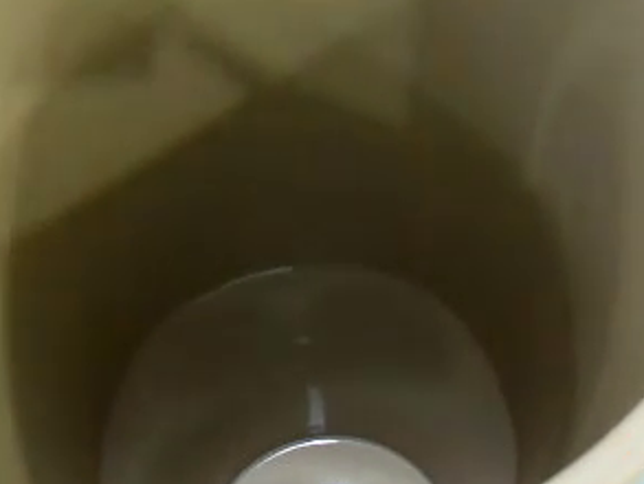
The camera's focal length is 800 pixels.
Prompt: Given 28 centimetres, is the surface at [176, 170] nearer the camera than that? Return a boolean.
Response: true

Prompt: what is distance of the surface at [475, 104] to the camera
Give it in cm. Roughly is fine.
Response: 13

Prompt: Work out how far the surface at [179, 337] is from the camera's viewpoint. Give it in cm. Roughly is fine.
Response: 17

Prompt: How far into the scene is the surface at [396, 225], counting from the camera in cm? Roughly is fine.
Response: 16

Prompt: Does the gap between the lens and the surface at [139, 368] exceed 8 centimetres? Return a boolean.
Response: true

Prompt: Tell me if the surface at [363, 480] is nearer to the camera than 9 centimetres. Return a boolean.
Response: false

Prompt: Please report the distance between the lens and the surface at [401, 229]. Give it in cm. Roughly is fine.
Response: 16

